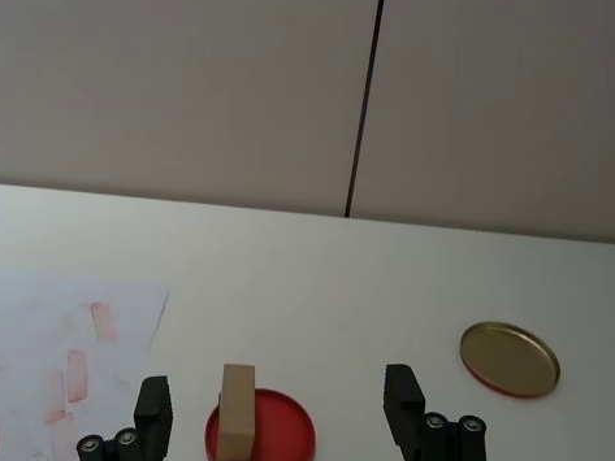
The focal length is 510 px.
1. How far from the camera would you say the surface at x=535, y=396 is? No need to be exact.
35 centimeters from the camera.
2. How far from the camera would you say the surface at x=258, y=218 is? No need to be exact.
49 centimeters from the camera.
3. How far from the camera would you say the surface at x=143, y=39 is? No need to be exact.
41 centimeters from the camera.
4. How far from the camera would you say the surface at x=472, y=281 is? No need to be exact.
45 centimeters from the camera.
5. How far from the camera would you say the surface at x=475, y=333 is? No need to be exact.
39 centimeters from the camera.
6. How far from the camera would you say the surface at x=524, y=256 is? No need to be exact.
48 centimeters from the camera.
